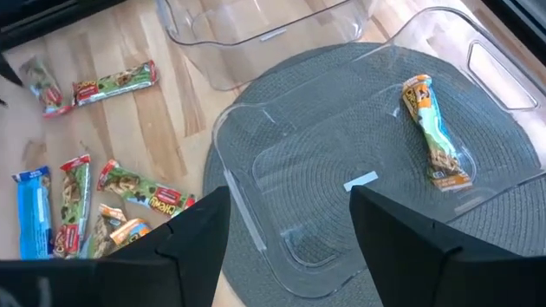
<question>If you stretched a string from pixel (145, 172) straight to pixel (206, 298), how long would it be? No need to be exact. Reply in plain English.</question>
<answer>~313 mm</answer>
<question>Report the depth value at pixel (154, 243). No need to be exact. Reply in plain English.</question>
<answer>The depth is 64 mm.</answer>
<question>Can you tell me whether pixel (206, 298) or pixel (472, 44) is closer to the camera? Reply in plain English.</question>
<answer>Pixel (206, 298) sits closer.</answer>
